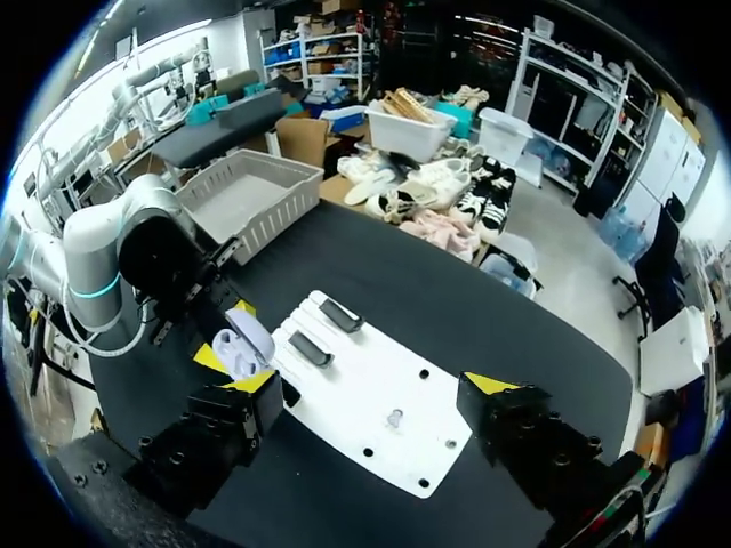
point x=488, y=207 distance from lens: 0.760 m
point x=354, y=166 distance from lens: 0.921 m
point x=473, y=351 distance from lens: 0.314 m
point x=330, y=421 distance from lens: 0.255 m
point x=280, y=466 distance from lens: 0.224 m
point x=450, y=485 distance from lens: 0.212 m
